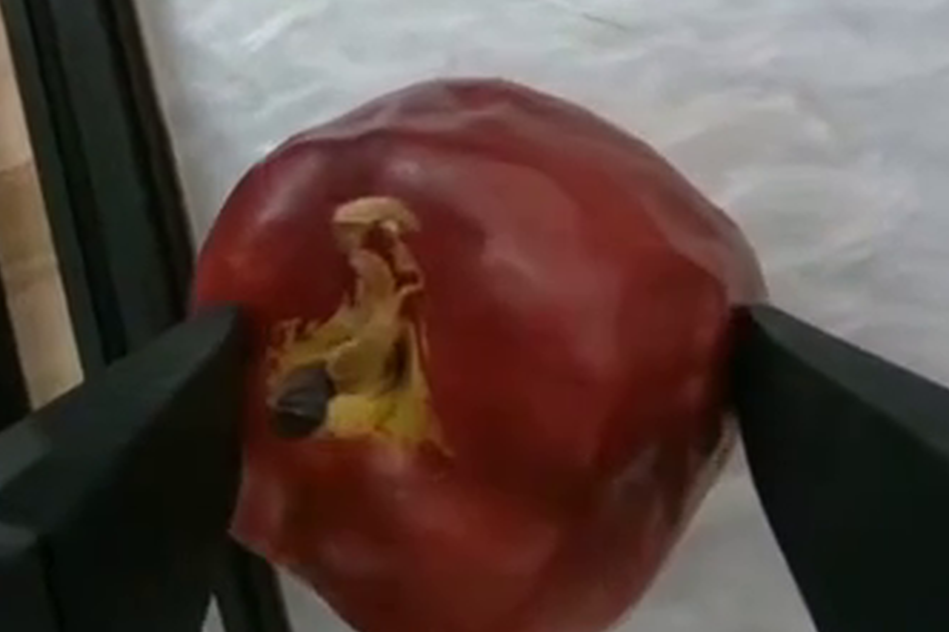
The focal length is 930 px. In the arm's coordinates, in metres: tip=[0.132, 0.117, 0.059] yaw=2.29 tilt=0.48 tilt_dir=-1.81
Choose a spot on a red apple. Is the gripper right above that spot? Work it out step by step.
Red apple: at (461, 407)
Spot straight below the gripper: (496, 344)
Gap right in the image ≈ 0.000 m
Gap up in the image ≈ -0.004 m
Image right, in the arm's axes = (cos(yaw), sin(yaw)) = (cos(2.29), sin(2.29)) = (-0.659, 0.752)
Image up, in the arm's axes = (-sin(yaw), cos(yaw)) = (-0.752, -0.659)
Move = gap right × image right + gap up × image up = 0.000 × (-0.659, 0.752) + (-0.004) × (-0.752, -0.659) = (0.003, 0.003) m
Target = tip + move = (0.132, 0.117) + (0.003, 0.003) = (0.135, 0.120) m
Length of the move = √(0.003² + 0.003²) = 0.004 m
Lined up (within 0.02 m)? 0.004 < 0.02, so yes
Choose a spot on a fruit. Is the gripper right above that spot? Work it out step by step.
Fruit: at (261, 387)
Spot straight below the gripper: (496, 344)
Gap right in the image ≈ -0.022 m
Gap up in the image ≈ -0.003 m
Image right, in the arm's axes = (cos(yaw), sin(yaw)) = (cos(2.29), sin(2.29)) = (-0.659, 0.752)
Image up, in the arm's axes = (-sin(yaw), cos(yaw)) = (-0.752, -0.659)
Move = gap right × image right + gap up × image up = -0.022 × (-0.659, 0.752) + (-0.003) × (-0.752, -0.659) = (0.017, -0.015) m
Target = tip + move = (0.132, 0.117) + (0.017, -0.015) = (0.149, 0.102) m
Length of the move = √(0.017² + (-0.015)²) = 0.023 m
Lined up (within 0.02 m)? 0.023 ≥ 0.02, so no
